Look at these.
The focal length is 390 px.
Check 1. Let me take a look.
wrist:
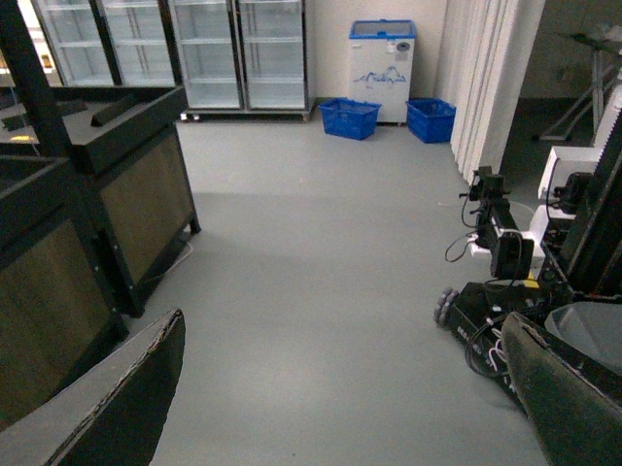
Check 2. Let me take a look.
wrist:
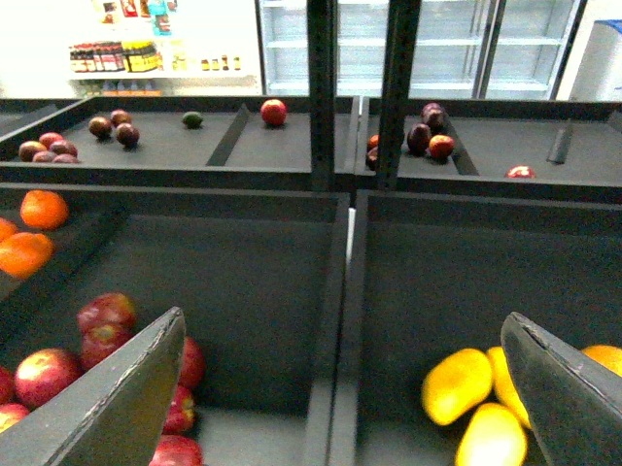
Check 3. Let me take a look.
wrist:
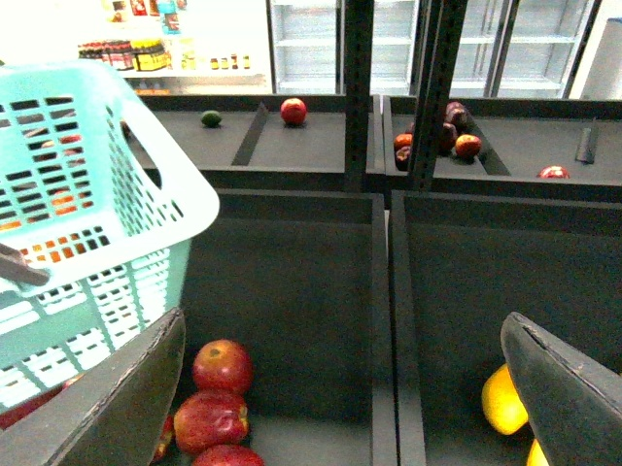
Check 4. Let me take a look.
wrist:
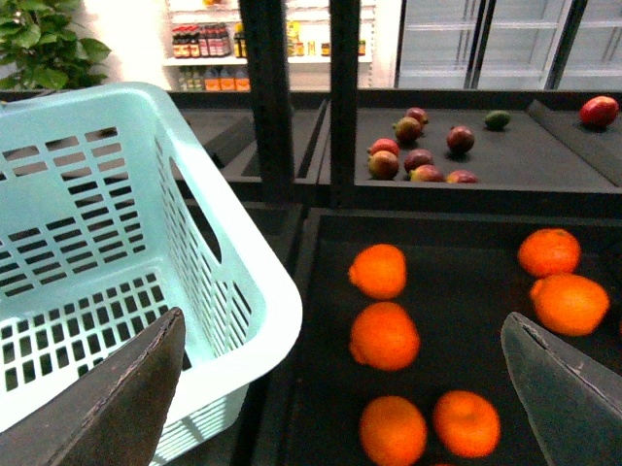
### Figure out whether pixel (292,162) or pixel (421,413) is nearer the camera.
Pixel (421,413).

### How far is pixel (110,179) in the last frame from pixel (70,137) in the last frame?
4.7 inches.

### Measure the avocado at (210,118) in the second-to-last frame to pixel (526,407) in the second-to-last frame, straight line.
58.1 inches.

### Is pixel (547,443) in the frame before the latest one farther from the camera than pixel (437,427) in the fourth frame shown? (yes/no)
No.

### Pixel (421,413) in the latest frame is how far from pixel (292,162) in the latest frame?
15.7 inches.

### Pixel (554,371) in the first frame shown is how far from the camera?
3.2 inches.

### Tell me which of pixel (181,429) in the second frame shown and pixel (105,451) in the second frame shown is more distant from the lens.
Pixel (181,429) in the second frame shown.

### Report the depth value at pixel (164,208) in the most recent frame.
14.5 inches.

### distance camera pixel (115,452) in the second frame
2.8 inches.

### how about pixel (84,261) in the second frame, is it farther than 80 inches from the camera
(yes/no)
No.

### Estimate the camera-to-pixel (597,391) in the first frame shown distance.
2.8 inches.

